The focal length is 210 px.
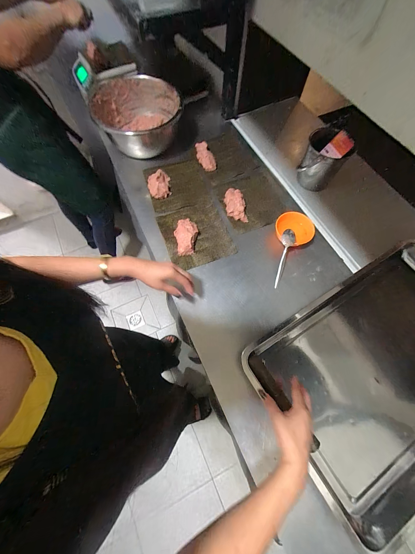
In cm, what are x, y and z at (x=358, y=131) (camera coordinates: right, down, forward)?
(42.1, -40.4, 59.1)

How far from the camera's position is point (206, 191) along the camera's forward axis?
71.4 centimetres

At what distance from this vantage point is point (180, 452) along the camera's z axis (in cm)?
113.0

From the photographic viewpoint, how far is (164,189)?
0.693m

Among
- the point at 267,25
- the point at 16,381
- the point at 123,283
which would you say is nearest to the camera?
the point at 16,381

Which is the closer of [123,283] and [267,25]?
[267,25]

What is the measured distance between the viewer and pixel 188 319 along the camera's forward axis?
0.552 metres

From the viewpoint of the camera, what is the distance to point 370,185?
0.654m

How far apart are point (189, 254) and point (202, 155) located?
1.301 feet

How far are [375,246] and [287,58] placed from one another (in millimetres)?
661

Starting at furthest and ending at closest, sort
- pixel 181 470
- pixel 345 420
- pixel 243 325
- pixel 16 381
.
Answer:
pixel 181 470, pixel 345 420, pixel 243 325, pixel 16 381

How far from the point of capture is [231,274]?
23.22 inches

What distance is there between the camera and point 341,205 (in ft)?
2.359

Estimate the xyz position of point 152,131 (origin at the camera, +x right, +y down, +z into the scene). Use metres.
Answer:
(-0.172, -0.453, 0.663)

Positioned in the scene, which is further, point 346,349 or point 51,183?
point 51,183

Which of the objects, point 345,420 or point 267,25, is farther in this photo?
point 345,420

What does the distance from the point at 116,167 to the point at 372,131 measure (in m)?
0.807

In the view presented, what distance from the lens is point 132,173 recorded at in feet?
2.545

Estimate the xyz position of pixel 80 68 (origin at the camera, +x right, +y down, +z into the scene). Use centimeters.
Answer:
(-53.5, -87.5, 89.1)

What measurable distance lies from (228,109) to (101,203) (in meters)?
0.913

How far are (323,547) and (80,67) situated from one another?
5.399 feet

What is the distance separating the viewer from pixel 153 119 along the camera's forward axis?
780 mm

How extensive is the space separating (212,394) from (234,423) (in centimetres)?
76.8
